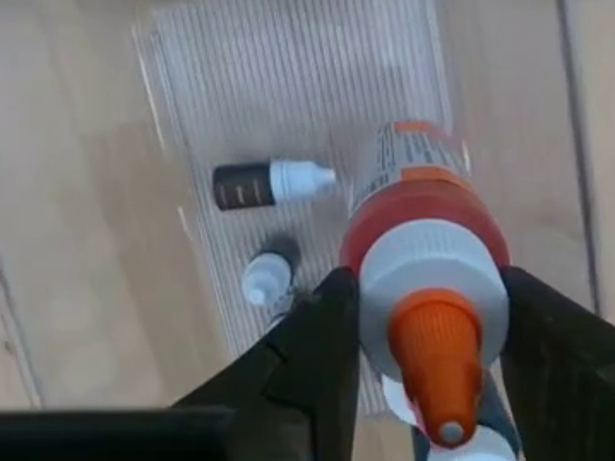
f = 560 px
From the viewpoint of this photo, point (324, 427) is 7.2 cm away.
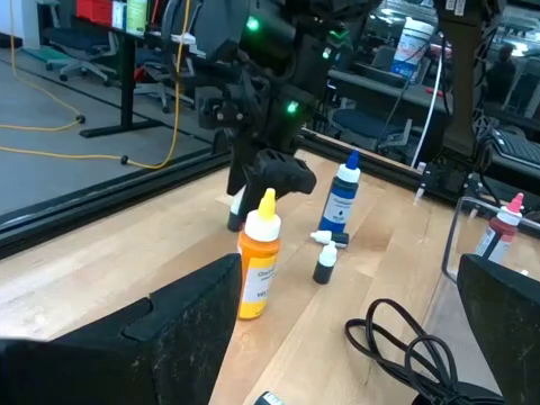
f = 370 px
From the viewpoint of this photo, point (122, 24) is 227.3 cm away.
